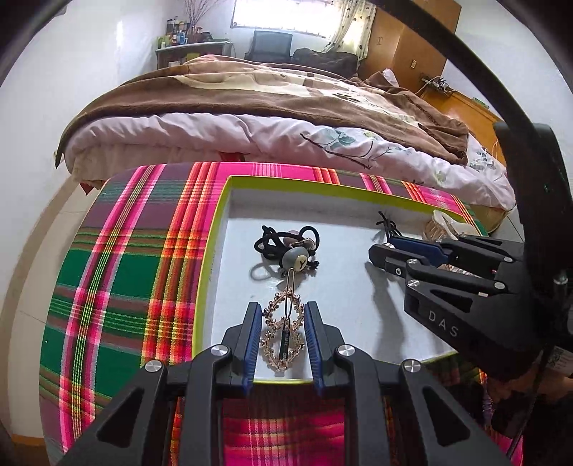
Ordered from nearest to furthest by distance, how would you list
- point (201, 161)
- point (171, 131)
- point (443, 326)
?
point (443, 326), point (171, 131), point (201, 161)

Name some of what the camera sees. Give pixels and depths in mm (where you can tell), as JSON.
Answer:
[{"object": "bear-face hair tie", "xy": [297, 258]}, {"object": "brown blanket", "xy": [251, 108], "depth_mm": 468}, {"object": "gold filigree hair clip", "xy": [285, 339], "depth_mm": 122}]

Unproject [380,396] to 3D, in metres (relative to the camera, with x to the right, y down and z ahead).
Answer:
(0.029, 0.044, 0.051)

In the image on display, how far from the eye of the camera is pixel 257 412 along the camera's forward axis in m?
0.103

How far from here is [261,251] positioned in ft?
0.536

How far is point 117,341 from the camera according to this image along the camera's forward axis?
108mm

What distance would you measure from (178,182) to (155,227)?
0.064 m

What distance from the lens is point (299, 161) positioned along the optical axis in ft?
1.570

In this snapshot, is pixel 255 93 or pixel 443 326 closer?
pixel 443 326

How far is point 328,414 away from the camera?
106mm

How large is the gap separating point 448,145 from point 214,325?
1.139 metres

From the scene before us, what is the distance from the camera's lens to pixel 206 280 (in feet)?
0.405

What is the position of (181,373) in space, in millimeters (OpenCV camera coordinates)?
(-38, 45, 65)

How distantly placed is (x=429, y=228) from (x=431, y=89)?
212.9 cm

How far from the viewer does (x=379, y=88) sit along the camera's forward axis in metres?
1.312

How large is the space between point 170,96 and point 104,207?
1.643 ft

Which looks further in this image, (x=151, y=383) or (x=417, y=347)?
(x=417, y=347)

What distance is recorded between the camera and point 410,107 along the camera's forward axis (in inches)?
41.96
